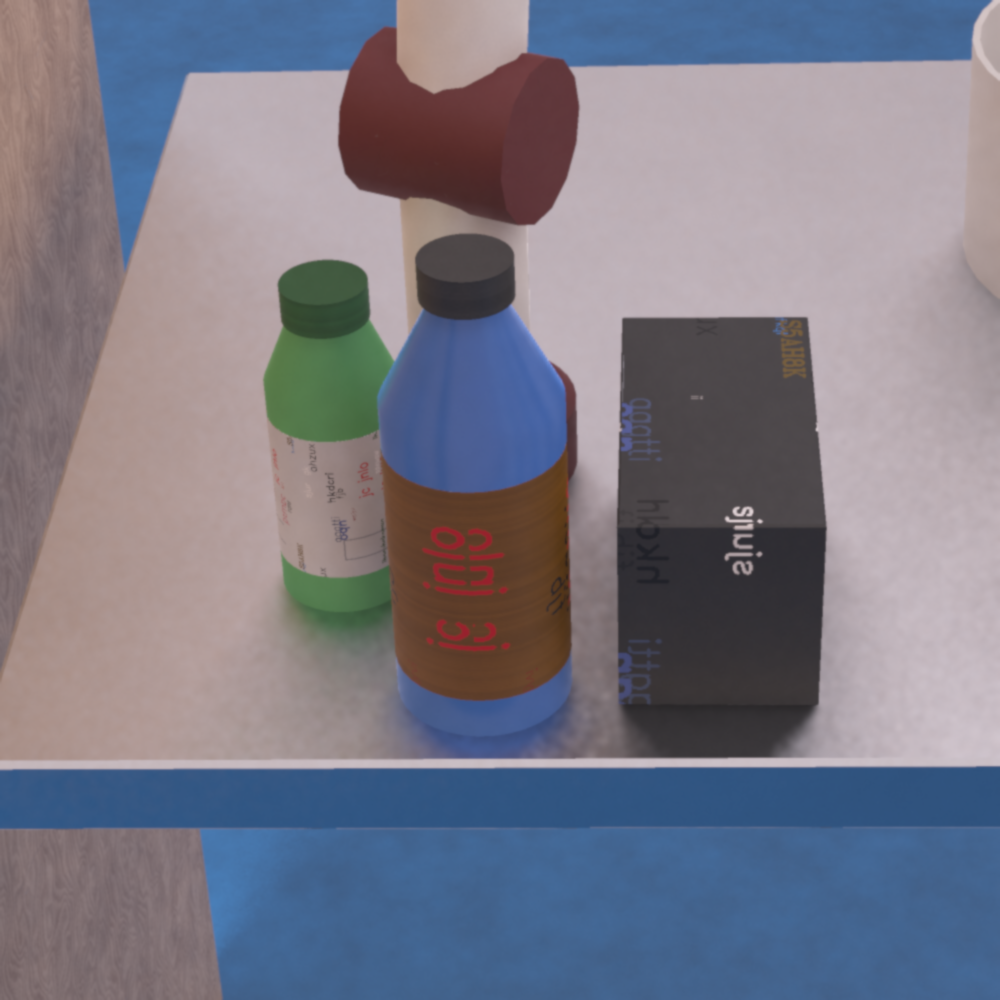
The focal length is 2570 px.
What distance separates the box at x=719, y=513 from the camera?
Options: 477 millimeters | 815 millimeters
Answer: 815 millimeters
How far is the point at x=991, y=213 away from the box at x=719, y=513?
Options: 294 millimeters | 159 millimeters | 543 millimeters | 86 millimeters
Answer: 294 millimeters
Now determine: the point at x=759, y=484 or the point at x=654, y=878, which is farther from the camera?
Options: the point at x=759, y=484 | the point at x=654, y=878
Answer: the point at x=654, y=878
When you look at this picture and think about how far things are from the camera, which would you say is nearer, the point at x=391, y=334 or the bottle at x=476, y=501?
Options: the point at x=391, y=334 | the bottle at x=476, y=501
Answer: the bottle at x=476, y=501
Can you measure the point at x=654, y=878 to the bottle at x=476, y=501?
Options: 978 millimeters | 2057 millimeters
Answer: 978 millimeters
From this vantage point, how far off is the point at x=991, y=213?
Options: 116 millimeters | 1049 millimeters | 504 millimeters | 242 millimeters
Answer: 1049 millimeters
